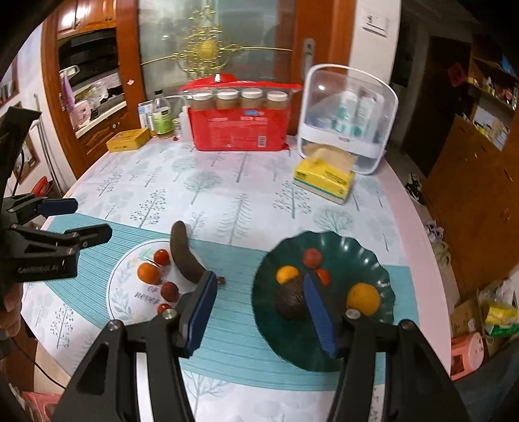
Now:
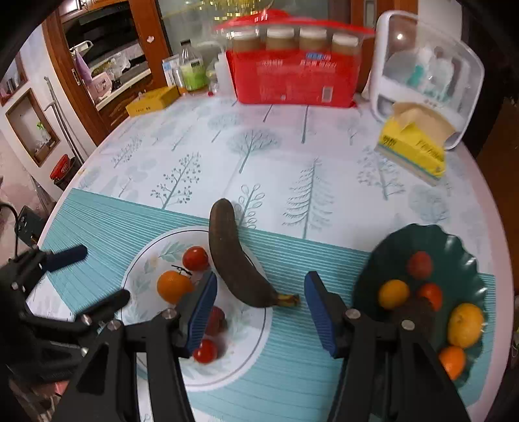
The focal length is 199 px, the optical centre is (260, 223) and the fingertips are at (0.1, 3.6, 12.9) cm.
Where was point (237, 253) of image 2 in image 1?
[186, 251]
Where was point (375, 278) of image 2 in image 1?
[273, 265]
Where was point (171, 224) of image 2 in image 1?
[145, 238]
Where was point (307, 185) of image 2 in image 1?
[234, 211]
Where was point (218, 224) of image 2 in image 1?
[176, 236]
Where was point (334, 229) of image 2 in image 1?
[250, 238]
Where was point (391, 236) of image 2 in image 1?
[287, 240]
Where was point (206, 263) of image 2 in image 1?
[168, 259]
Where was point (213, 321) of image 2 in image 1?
[169, 292]
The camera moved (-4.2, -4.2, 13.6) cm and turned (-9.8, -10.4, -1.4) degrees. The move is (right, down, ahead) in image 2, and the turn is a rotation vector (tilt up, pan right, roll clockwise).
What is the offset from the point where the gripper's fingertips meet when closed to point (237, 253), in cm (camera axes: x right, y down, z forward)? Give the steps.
In image 1: (186, 251)
Lens distortion: small
Without the rotation = (186, 251) rotated by (9.8, 10.4, 1.4) degrees = (225, 215)
Shift in y = 215 - 253 = -38 px
Pixels from centre = 215 - 223 = -8 px
Depth = (focal length * move down - pixels from centre * move ahead) / shift = (199 * (-4.2) - (-8) * 13.6) / (-38) = (-835.8 - (-108.8)) / (-38) = -727 / (-38) = 19.1 cm
Right of the camera = (x - centre x) * depth / focal length = (237 - 260) * 19.1 / 199 = -2.2 cm
Down from the camera = (y - centre y) * depth / focal length = (253 - 223) * 19.1 / 199 = 2.9 cm
From the fingertips = (right, down, depth) - fingertips = (-2.2, 2.9, 19.1) - (0.1, 3.6, 12.9) = (-2.3, -0.7, 6.2) cm
Would closing now pinch that exact spot? no
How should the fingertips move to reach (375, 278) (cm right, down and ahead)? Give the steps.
In image 1: (273, 265)
Lens distortion: too large to triangulate
Depth by eye ~ 17.8 cm
Right of the camera ~ 12.1 cm
Down from the camera ~ 5.7 cm
From the fingertips = (right, down, depth) - fingertips = (12.1, 5.7, 17.8) - (0.1, 3.6, 12.9) = (12.0, 2.1, 4.9) cm
Would closing now pinch that exact spot? no
